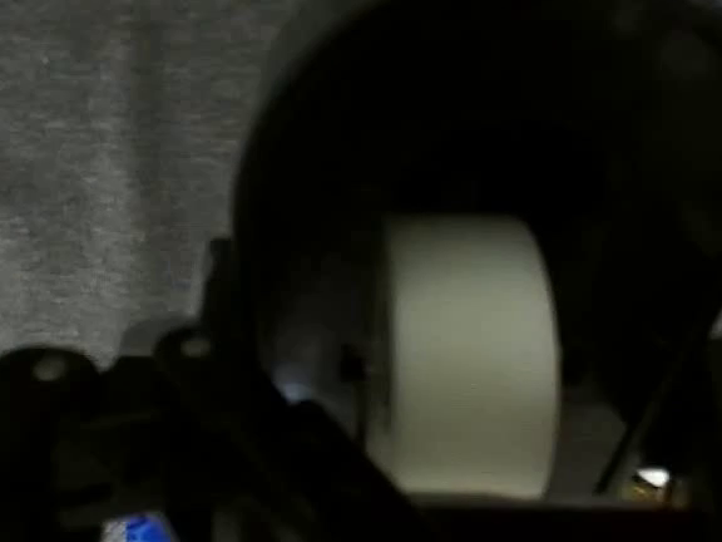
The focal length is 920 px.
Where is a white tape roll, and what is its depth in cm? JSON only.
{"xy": [465, 420], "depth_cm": 11.8}
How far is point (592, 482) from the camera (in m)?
0.138
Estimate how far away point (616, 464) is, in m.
0.135
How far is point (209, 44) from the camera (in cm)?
21.5
